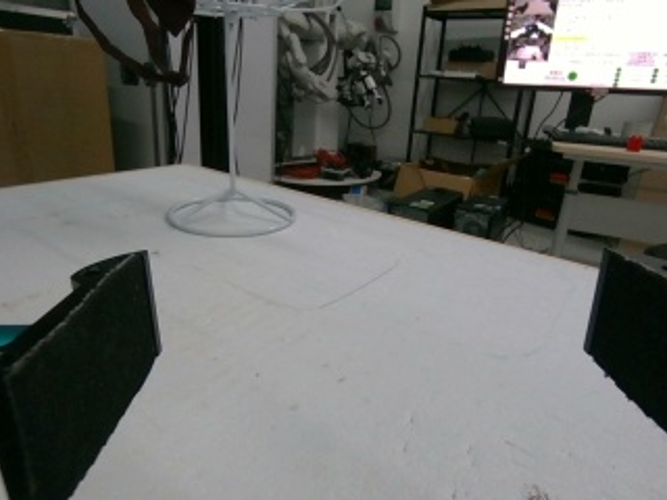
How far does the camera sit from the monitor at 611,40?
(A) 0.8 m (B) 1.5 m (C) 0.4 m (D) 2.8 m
(B)
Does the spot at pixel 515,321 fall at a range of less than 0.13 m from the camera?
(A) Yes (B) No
(B)
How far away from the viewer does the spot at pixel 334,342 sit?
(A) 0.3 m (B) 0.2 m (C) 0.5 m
(A)
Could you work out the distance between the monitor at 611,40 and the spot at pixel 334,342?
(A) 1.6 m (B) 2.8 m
(A)
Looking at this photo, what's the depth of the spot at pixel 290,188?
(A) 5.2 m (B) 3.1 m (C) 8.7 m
(B)
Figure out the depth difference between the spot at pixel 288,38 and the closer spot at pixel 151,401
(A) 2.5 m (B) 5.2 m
(A)
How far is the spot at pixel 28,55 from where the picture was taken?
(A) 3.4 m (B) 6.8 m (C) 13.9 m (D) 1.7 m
(D)
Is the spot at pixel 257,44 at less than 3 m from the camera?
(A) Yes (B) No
(A)
